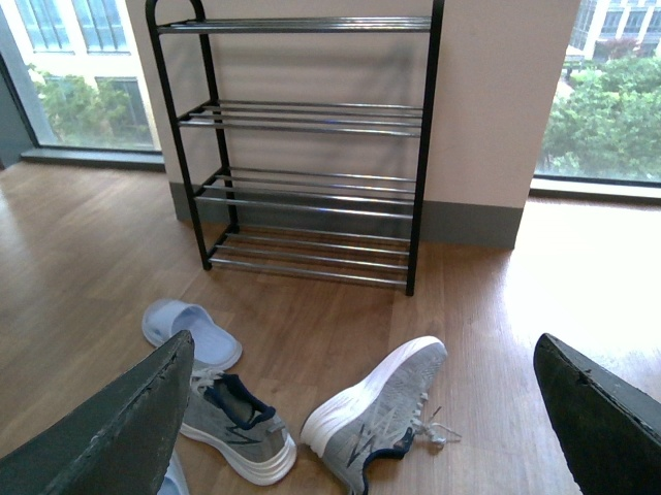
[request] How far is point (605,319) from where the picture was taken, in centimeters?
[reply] Approximately 86.5cm
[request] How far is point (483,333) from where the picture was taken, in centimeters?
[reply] Approximately 82.6cm
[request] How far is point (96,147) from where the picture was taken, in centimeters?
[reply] Approximately 179.6cm
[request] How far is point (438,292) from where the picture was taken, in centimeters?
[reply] Approximately 93.5cm
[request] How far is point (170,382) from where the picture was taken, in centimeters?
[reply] Approximately 8.4cm
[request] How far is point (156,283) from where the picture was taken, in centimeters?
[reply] Approximately 97.0cm
